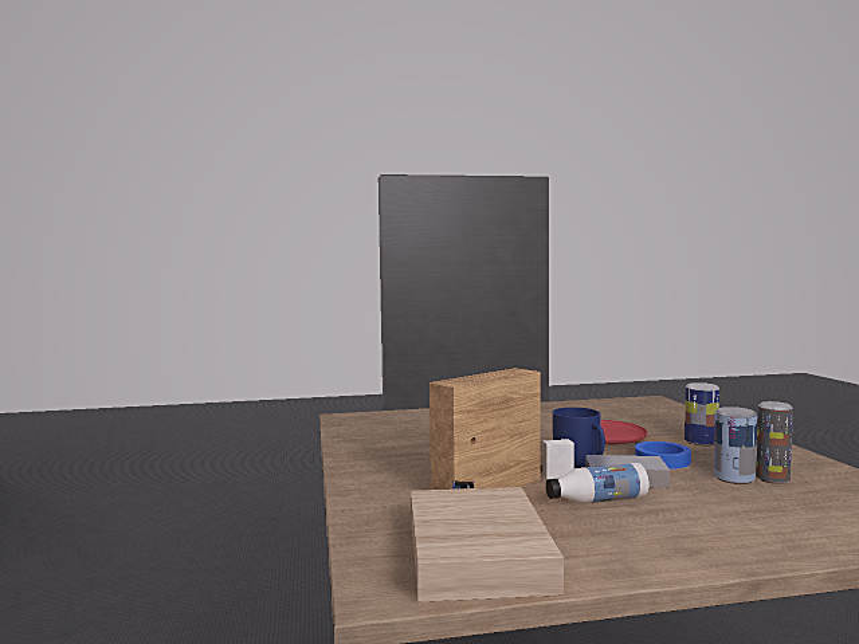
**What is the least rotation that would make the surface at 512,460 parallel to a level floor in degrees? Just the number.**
90

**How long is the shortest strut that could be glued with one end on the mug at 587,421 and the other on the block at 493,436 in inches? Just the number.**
3.7

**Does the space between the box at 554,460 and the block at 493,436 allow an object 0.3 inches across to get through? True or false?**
True.

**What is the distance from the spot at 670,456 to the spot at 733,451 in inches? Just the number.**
4.7

